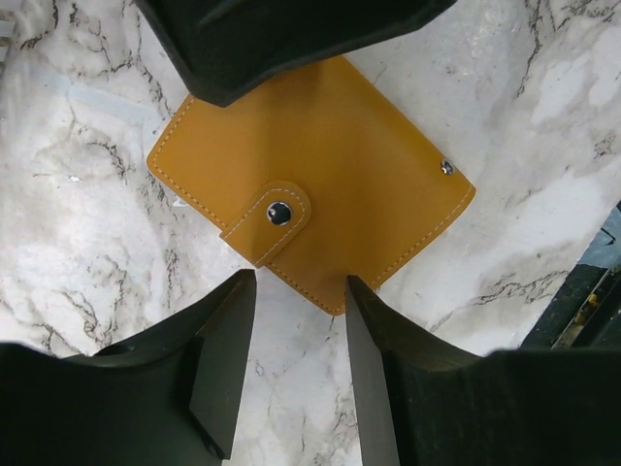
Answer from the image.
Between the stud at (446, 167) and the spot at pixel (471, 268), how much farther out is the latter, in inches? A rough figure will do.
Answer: 1 inch.
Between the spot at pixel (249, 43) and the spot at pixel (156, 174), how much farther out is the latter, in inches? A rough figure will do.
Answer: 2 inches.
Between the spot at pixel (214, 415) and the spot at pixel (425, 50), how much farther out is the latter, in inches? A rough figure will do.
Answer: 2 inches.
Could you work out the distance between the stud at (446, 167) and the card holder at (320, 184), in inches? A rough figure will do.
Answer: 2 inches.
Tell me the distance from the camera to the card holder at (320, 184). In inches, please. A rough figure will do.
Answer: 6 inches.
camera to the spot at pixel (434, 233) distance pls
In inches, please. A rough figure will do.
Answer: 6 inches.
